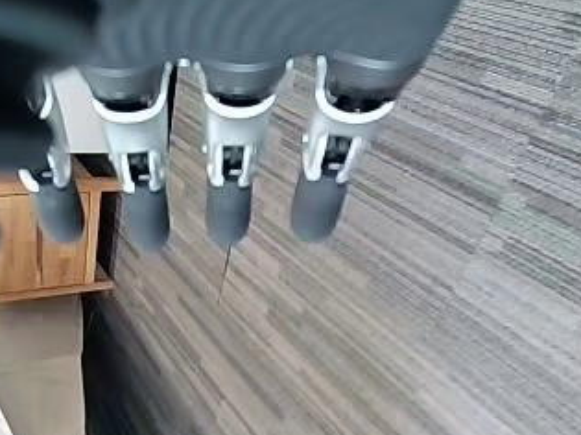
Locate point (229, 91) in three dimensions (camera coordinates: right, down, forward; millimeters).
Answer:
(-13, -26, 127)

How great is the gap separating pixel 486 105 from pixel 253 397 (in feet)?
2.101

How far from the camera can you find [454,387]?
0.816m

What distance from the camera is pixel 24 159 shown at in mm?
66

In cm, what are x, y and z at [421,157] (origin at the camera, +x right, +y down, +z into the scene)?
(16.4, -7.2, 84.8)

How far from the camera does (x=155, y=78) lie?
0.119 meters

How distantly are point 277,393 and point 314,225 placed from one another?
0.954m

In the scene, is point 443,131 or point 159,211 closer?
point 159,211

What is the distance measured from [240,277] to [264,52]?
3.473 feet

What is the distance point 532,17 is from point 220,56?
0.736m

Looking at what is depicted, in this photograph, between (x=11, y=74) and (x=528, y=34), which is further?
(x=528, y=34)

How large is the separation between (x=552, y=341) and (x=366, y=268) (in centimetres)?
27.0

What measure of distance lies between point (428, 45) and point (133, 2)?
0.044 meters

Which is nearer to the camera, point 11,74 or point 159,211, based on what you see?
point 11,74

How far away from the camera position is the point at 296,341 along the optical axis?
1.023 m

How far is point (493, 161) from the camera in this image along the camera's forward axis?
0.777 m

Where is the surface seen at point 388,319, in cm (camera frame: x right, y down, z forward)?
(14.1, 15.1, 88.8)

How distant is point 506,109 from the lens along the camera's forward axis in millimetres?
766

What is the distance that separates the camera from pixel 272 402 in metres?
1.074

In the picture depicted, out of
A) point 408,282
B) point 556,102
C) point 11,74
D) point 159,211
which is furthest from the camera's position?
point 408,282

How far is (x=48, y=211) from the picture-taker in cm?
16.7

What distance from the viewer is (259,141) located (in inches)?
5.97

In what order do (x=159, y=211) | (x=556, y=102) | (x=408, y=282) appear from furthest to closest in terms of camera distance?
(x=408, y=282) → (x=556, y=102) → (x=159, y=211)
